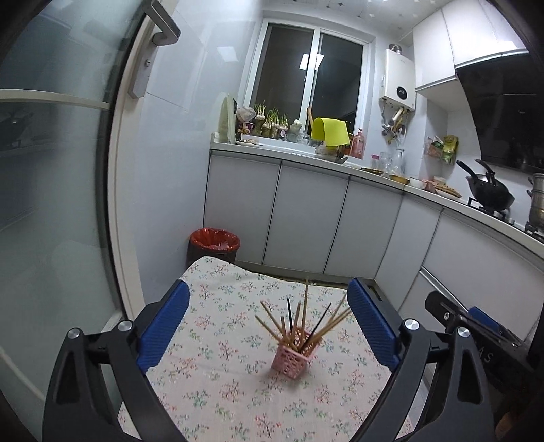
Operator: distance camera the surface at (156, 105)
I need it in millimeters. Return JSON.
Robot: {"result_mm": 477}
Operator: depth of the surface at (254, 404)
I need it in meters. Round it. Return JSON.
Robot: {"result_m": 0.31}
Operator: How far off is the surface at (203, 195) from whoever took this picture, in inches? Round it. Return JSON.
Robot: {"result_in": 45}
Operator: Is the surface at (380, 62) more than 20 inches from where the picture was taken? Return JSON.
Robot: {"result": true}
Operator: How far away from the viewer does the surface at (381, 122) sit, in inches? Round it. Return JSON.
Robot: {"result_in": 59}
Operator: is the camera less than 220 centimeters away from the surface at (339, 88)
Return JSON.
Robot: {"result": true}
